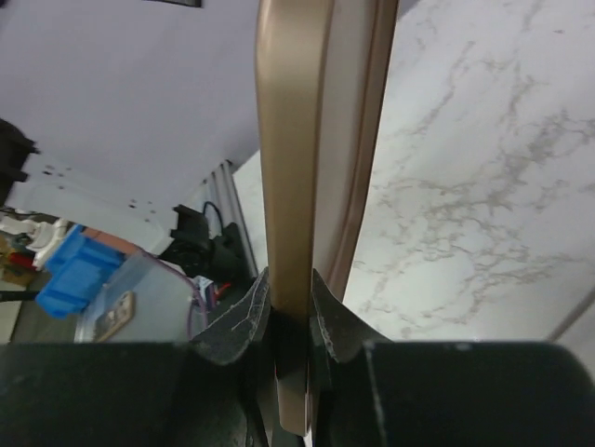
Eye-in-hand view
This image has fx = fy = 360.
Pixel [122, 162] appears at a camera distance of 795mm.
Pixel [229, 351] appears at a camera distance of 70mm.
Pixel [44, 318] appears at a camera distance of 3412mm.
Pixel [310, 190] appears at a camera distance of 76mm.
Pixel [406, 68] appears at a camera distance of 604mm.
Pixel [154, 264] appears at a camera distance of 843mm.
